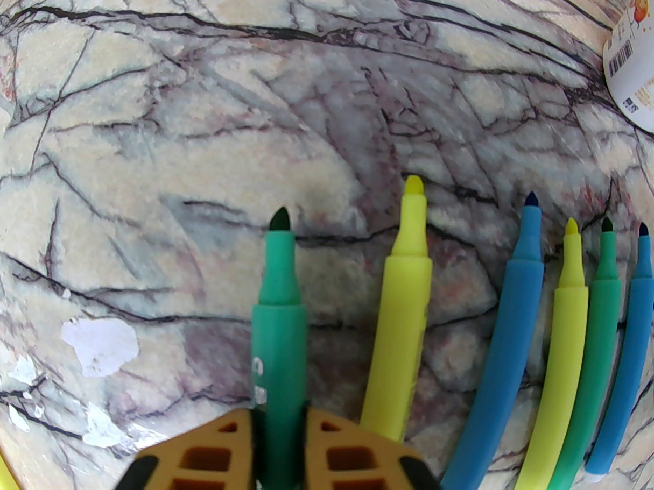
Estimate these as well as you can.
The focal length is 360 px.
Q: Which side of the green pen near <280, 317>, left or right in the image, would need padding to protect it from a sideways knock against the yellow pen near <407, 278>?
a: right
b: left
A: a
Q: If the yellow pen near <407, 278> slid into the green pen near <280, 317>, which way would the green pen near <280, 317> get knocked from the camera's view, right or left?
a: left
b: right
A: a
